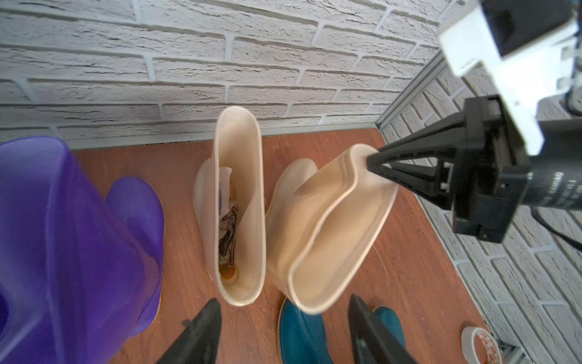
Query: How far back from the lens is pixel <481, 201>? [inches]
Result: roughly 5.7 inches
Query: Give me the range from the camera to pixel <246, 99>. [inches]
Result: roughly 19.1 inches
Query: How much distance separates the camera from pixel <69, 122>? [inches]
Result: roughly 15.0 inches
